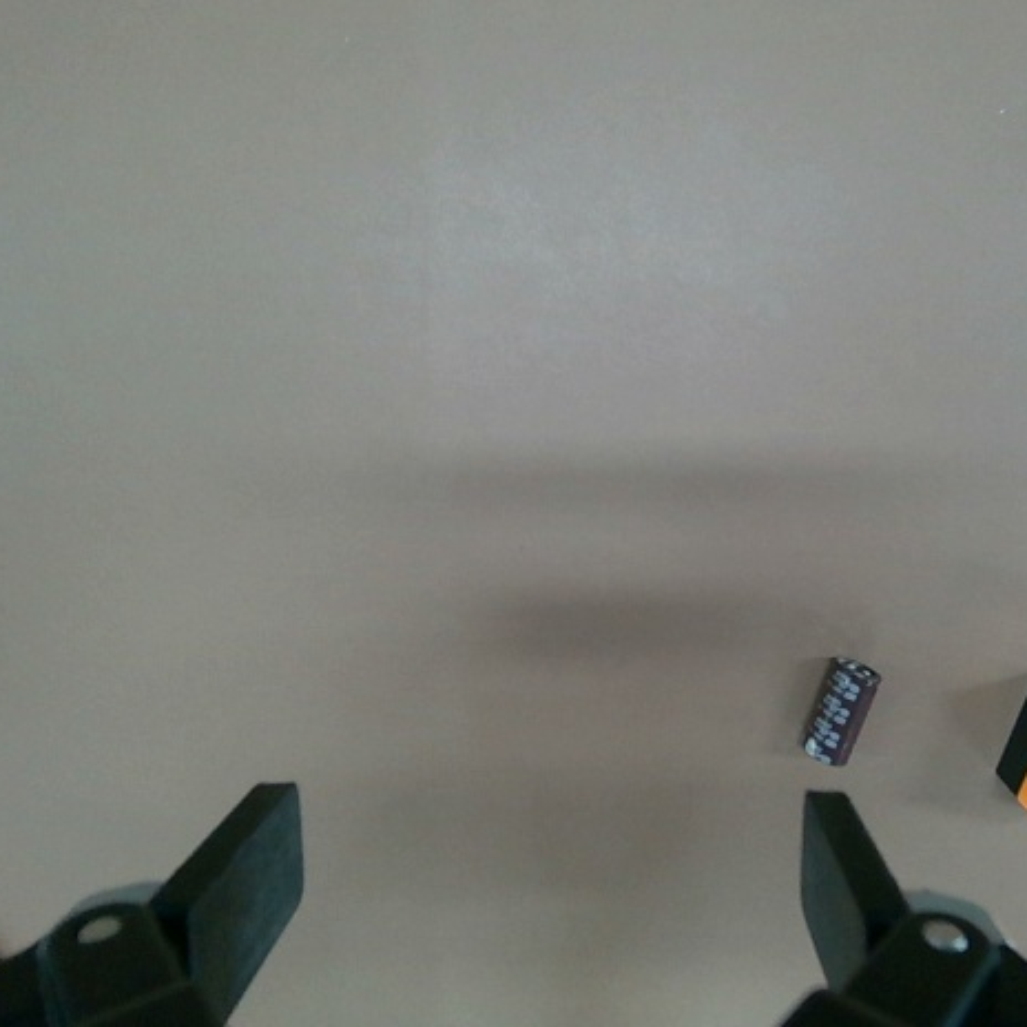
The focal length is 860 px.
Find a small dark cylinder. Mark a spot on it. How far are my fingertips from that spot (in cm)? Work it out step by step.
Where the fingertips would meet: pixel (560, 811), depth ≈ 16.4 cm
Small dark cylinder: pixel (842, 707), depth ≈ 52.2 cm
Forward = object depth - fingertip depth = 52.2 - 16.4 = 35.8 cm
Right of the fingertips ≈ 14.9 cm
Down from the fingertips ≈ 6.7 cm
Total distance = sqrt(forward^2 + right^2 + down^2) = sqrt(35.8^2 + 14.9^2 + 6.7^2) = 39.4 cm
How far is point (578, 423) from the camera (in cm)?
51.3
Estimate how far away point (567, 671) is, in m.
0.542
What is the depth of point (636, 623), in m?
0.536
